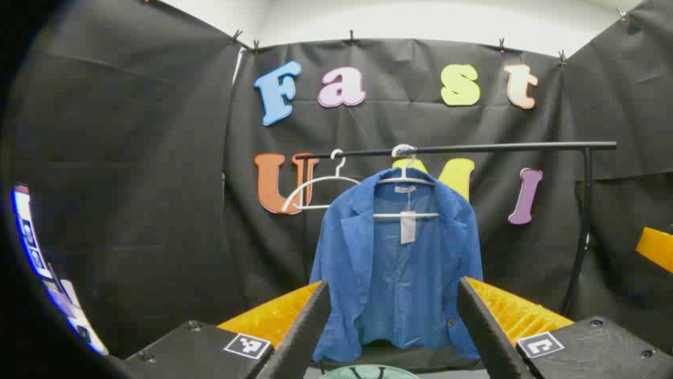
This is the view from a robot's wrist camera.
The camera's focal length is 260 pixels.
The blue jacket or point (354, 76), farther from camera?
point (354, 76)
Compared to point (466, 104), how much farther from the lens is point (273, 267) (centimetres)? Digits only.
25.9
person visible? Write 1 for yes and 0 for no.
0
